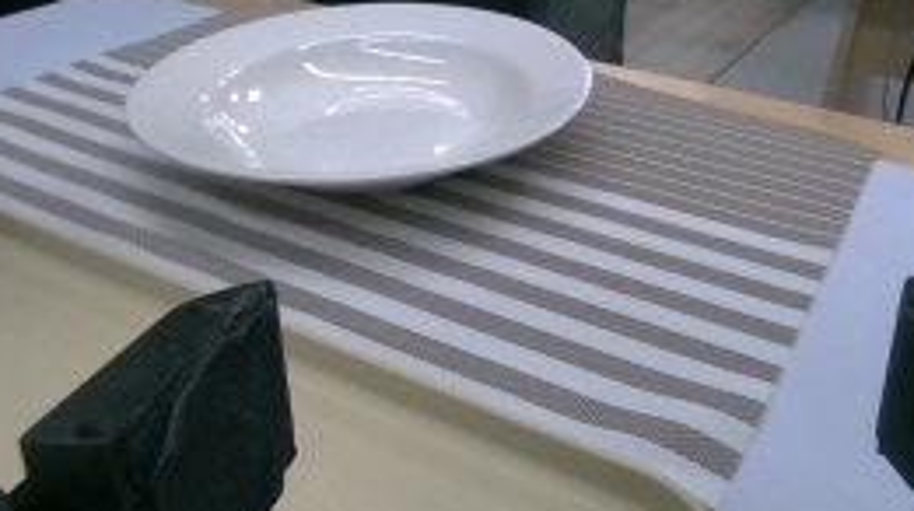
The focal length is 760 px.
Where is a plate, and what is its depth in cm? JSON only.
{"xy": [358, 96], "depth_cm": 40.7}
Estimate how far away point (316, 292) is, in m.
0.28
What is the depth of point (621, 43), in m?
2.13
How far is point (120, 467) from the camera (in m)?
0.06
